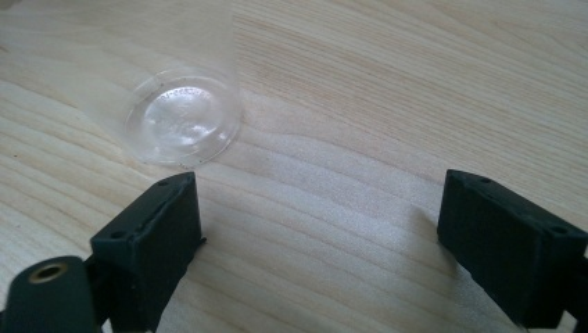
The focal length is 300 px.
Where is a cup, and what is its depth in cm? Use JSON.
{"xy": [128, 58], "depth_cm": 14.1}
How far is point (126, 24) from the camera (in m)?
0.153
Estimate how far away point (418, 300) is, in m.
0.093
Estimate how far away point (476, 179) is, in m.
0.081
